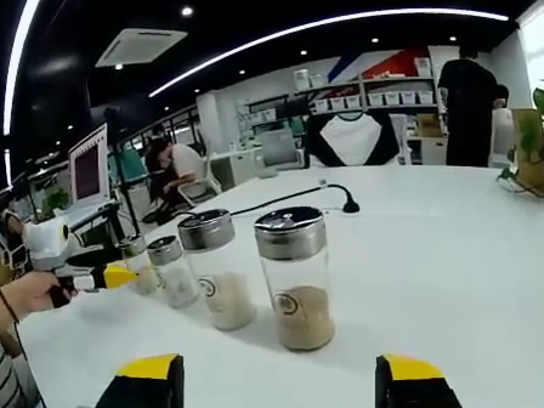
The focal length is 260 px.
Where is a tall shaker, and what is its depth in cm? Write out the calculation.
Pixel: (295, 276)
Edge pixels: (266, 281), (328, 276)
Size in pixels = √((328 − 266)² + (281 − 276)²) = 62 px
Physical size ≈ 4.8 cm
Depth = focal length × physical size ÷ size in pixels = 260 × 4.8 ÷ 62 = 20.1 cm
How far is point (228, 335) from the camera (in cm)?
25.6
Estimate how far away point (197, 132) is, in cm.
569.4
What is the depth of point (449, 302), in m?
0.227
